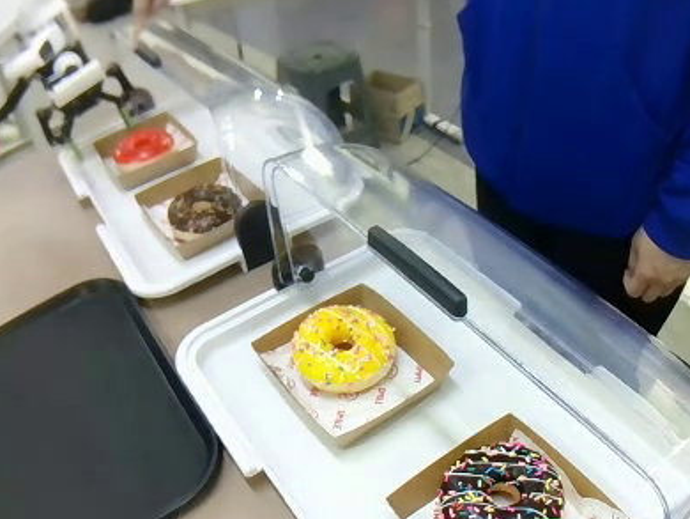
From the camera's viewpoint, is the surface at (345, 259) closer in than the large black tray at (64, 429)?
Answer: no
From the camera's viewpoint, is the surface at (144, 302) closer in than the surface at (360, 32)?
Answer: yes
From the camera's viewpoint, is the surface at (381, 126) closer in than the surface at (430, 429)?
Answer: no
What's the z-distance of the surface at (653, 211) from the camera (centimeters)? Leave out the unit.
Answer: 58.7
